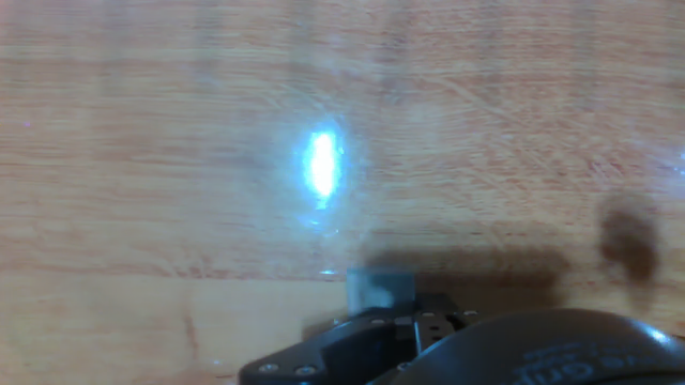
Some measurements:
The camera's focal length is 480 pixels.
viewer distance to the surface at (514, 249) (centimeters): 23.0
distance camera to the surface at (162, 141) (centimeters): 23.1
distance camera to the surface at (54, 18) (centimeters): 23.4
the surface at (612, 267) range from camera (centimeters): 23.0
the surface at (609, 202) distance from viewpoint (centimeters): 23.1
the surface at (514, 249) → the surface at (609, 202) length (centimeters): 5.1
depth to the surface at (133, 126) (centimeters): 23.1
